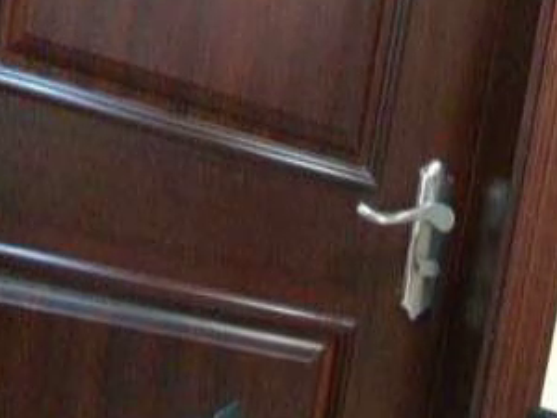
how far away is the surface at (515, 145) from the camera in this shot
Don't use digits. six hundred fifty-nine millimetres
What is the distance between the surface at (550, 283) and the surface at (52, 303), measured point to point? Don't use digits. five hundred forty-six millimetres
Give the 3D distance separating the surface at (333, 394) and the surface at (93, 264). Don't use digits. three hundred millimetres
